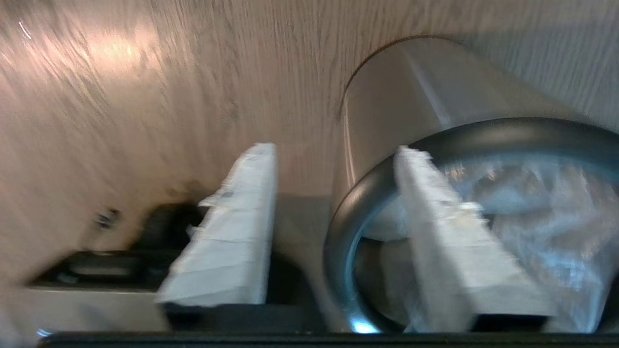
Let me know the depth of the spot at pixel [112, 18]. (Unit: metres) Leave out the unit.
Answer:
0.498
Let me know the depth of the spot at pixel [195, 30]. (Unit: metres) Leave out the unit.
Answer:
0.484
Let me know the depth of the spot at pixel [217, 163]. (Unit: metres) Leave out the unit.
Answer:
0.580
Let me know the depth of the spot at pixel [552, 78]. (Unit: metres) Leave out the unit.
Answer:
0.425
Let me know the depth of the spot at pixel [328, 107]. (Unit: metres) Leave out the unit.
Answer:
0.500
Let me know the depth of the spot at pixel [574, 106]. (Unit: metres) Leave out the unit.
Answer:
0.434
